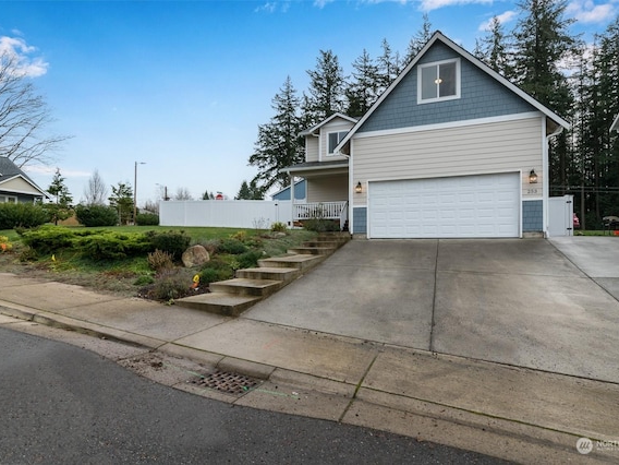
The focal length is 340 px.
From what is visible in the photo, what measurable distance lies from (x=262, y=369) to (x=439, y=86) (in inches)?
431

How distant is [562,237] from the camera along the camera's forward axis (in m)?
10.7

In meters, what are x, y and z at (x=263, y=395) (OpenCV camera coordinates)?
(-0.43, 1.50, 3.17)

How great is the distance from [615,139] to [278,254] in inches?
1184

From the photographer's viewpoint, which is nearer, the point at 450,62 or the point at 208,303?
the point at 208,303

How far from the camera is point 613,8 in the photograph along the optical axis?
79.0 feet

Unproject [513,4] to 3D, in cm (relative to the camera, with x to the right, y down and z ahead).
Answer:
(1451, -1614, 2446)

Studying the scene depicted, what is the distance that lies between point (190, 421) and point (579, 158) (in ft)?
117

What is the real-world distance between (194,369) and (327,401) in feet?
4.98

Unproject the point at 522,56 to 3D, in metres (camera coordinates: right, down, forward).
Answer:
(15.47, -12.78, 25.01)

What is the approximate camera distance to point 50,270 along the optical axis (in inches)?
339

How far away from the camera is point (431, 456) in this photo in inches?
92.5

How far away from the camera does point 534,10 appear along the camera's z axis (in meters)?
24.1

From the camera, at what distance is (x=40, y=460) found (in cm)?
221

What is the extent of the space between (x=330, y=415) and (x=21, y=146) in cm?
4585

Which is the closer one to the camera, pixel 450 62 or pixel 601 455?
pixel 601 455

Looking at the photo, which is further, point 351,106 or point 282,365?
point 351,106

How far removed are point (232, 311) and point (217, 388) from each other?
227cm

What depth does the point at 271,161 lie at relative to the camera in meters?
31.8

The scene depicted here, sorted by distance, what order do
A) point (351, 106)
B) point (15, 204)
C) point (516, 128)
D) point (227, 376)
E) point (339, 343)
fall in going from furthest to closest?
point (351, 106) → point (15, 204) → point (516, 128) → point (339, 343) → point (227, 376)

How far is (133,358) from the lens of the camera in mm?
3884

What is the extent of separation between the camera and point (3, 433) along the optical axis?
247 centimetres

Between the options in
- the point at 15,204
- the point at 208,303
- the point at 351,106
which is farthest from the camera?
the point at 351,106
